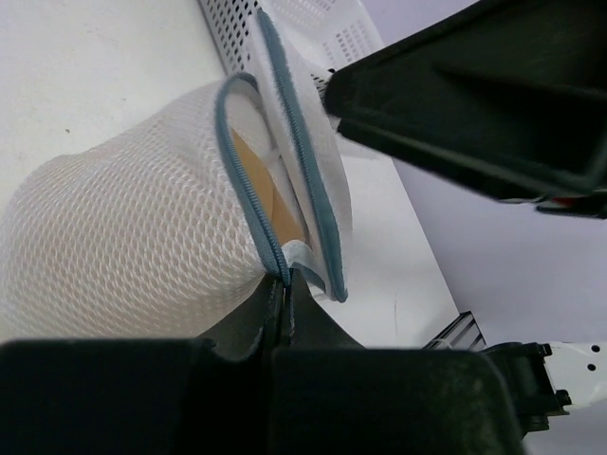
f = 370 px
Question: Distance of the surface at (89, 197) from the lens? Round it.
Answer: Around 14 cm.

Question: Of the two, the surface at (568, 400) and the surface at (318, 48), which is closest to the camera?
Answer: The surface at (568, 400) is closest.

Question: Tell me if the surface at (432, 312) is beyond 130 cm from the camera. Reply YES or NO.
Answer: NO

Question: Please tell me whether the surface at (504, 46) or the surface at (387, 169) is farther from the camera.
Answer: The surface at (387, 169) is farther.

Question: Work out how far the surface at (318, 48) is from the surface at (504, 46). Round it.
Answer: Close to 63 cm.

